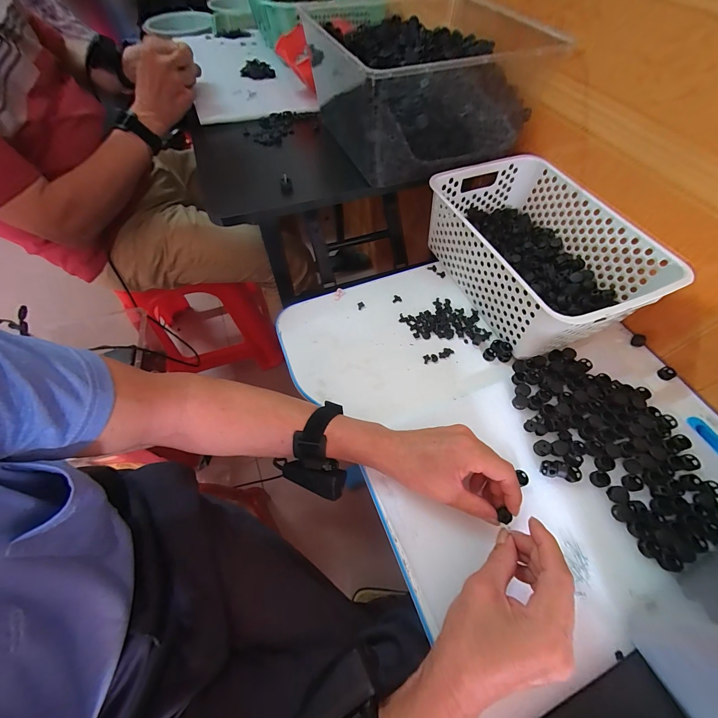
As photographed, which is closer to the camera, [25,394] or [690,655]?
[25,394]

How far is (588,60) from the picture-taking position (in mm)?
401

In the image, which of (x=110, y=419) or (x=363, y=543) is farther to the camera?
(x=363, y=543)

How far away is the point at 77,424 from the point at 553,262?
0.601 metres

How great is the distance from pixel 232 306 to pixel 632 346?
91.1 cm

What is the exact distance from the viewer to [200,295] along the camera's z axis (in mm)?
1318

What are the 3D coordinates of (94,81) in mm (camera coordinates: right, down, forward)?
(-600, -631, 709)

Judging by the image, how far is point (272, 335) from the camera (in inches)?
38.95

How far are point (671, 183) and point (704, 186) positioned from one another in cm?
3.5

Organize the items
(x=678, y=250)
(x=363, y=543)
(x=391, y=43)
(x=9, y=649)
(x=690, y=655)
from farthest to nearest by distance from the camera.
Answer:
(x=363, y=543), (x=391, y=43), (x=678, y=250), (x=690, y=655), (x=9, y=649)

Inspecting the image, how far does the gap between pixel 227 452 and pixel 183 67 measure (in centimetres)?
69.7

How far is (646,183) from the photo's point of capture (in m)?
0.404

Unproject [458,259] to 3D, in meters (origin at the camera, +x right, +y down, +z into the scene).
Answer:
(0.152, -0.152, 0.476)

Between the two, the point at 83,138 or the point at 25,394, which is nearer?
the point at 25,394

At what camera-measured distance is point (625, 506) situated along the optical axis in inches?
12.86

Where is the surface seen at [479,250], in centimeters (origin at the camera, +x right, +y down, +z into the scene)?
(16.3, -14.6, 42.2)

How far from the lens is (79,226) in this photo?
20.84 inches

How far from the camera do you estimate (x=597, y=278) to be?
18.37 inches

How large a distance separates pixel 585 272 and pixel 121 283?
925mm

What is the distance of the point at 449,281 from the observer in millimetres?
515

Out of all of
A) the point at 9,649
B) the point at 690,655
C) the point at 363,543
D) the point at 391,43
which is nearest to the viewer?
the point at 9,649

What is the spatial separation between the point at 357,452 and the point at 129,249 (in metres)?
0.688

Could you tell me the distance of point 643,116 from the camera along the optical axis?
365mm
